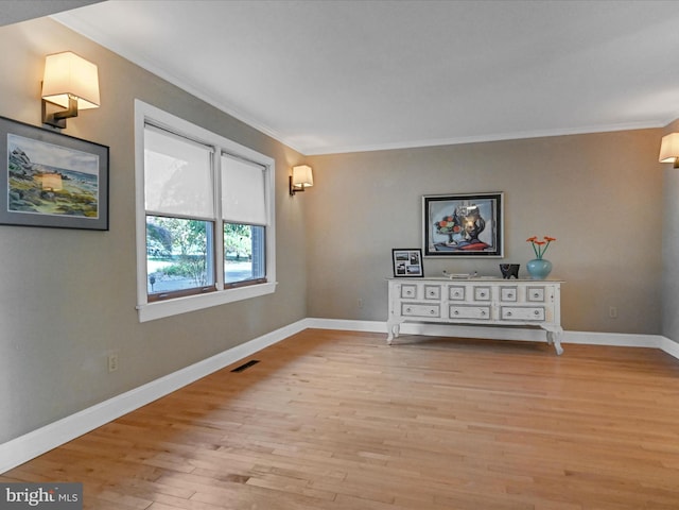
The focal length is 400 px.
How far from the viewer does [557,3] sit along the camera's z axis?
225 cm

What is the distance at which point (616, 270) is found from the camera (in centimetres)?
463

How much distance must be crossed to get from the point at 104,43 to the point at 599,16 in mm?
3103

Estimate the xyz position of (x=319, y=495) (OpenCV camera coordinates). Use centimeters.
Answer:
(-9, 112, 187)

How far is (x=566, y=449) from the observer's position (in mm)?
2277

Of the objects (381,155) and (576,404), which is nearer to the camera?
(576,404)

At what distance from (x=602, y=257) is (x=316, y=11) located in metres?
4.23

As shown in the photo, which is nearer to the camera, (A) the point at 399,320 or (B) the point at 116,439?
(B) the point at 116,439

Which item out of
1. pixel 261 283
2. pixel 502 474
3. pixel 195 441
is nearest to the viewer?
pixel 502 474

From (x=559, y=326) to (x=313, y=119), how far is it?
137 inches

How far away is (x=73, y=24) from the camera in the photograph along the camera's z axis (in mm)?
2422

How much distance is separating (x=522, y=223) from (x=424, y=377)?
2.49 meters

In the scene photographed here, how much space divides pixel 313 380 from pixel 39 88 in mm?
2799

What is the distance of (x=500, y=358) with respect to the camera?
4.21 metres

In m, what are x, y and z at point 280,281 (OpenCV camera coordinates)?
(-0.74, 0.33, 5.02)

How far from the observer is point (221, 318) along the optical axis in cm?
387

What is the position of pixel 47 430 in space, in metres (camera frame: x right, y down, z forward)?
(-1.66, 0.99, 2.27)

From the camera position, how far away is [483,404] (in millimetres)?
2955

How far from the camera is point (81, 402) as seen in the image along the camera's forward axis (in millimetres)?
2488

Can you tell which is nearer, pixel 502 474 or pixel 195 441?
pixel 502 474

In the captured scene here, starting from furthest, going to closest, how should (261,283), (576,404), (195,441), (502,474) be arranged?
1. (261,283)
2. (576,404)
3. (195,441)
4. (502,474)

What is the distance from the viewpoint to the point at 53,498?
1863 millimetres

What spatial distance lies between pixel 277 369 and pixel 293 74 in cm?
261
